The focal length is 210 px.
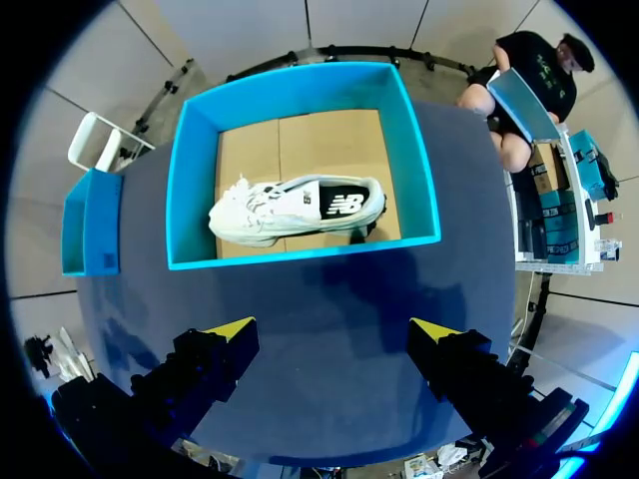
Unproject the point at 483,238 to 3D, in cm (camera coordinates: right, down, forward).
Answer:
(32.9, -1.7, 37.5)

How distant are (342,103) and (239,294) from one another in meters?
0.433

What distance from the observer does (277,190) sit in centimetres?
28.4

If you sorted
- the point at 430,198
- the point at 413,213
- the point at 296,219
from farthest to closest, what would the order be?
the point at 413,213
the point at 296,219
the point at 430,198

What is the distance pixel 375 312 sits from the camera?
371 mm

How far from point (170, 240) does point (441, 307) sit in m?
0.491

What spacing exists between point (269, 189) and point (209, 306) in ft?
0.923

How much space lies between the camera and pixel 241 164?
0.373 metres

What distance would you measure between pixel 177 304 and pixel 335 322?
0.364 meters

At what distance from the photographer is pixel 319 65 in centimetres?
24.2

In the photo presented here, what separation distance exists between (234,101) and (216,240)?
0.897ft

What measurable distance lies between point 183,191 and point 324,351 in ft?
1.260

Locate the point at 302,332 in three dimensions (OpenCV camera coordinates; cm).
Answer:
(-5.9, 16.5, 37.1)

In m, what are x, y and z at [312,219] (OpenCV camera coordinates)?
(-0.027, -0.034, 0.267)

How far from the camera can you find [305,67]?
242mm

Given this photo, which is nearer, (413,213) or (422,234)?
(422,234)

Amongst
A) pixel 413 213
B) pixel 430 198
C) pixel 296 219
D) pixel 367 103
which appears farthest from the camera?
pixel 367 103

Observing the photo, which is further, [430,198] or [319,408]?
[319,408]

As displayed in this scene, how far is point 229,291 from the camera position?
1.224ft

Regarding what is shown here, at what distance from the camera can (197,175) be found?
308 mm

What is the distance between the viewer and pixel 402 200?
33.4 centimetres

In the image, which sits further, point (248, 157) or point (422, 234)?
point (248, 157)

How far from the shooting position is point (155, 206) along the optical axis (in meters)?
0.380
